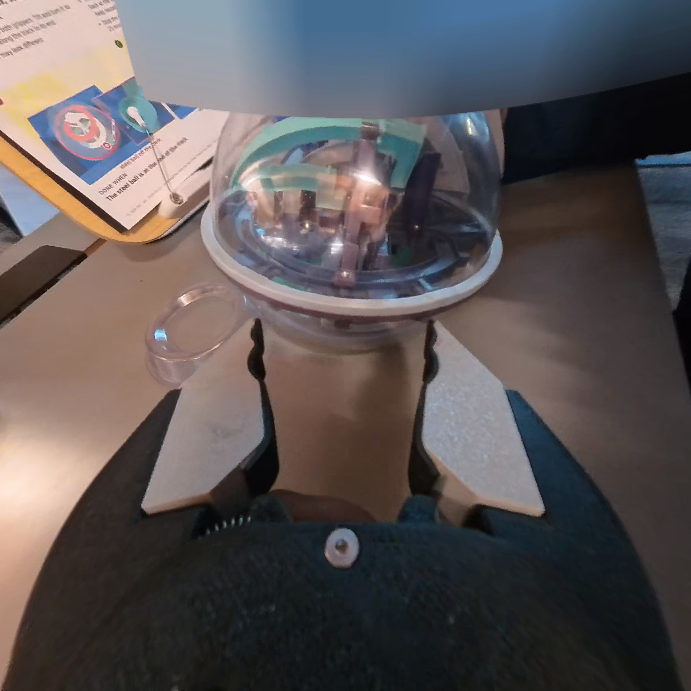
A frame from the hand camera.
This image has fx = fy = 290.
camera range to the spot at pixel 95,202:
26.8 cm
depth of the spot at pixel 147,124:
30.1 cm
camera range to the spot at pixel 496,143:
15.0 cm
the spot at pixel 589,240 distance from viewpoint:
24.2 cm
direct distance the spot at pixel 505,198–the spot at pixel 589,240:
9.0 cm
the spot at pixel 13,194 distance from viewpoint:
163.5 cm
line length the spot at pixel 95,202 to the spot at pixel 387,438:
33.2 cm
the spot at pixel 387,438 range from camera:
17.9 cm
